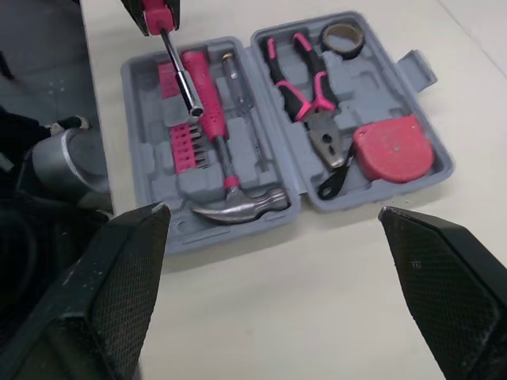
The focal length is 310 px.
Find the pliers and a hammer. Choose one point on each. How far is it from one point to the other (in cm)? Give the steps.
Pliers: pixel (315, 114), depth ≈ 26.7 cm
Hammer: pixel (242, 209), depth ≈ 23.6 cm
Offset across the image ≈ 10.2 cm
Depth offset = 26.7 − 23.6 = 3.1 cm
Distance = √(offset across the image² + depth offset²) = √(10.2² + 3.1²) = 10.7 cm
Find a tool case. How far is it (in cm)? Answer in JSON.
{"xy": [375, 89], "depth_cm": 28.3}
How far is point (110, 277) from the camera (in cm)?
6.1
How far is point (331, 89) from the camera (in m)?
0.279
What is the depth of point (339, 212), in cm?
24.6
